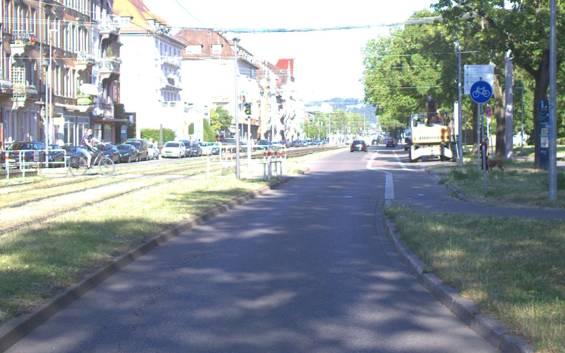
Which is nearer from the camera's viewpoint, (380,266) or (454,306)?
(454,306)

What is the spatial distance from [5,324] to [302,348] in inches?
89.7

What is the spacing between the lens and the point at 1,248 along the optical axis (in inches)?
555

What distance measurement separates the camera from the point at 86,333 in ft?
32.2

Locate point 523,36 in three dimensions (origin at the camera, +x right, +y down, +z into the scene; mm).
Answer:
(9567, -5536, 48249)

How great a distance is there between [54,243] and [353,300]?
15.1ft

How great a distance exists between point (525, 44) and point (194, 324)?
4087 cm

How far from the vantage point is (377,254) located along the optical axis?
54.6ft

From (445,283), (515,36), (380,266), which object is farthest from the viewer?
(515,36)

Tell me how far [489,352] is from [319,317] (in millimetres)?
1974

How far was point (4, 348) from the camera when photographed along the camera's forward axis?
8508 millimetres

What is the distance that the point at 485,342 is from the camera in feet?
31.4

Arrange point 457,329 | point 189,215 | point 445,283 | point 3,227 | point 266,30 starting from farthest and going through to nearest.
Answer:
point 266,30, point 189,215, point 3,227, point 445,283, point 457,329

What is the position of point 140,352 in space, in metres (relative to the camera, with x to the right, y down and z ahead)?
(-1.04, 1.28, 8.86)

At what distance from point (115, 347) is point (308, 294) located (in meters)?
3.65

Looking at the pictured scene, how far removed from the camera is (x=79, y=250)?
14.1 metres

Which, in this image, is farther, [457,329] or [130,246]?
[130,246]

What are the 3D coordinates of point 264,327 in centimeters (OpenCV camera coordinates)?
(-15, 125, 1014)

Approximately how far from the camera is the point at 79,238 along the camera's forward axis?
15.7 metres

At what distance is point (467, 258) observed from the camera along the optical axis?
14027 mm

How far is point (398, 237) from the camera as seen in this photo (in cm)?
1925

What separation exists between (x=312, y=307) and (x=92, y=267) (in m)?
2.89

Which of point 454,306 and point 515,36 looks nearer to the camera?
point 454,306
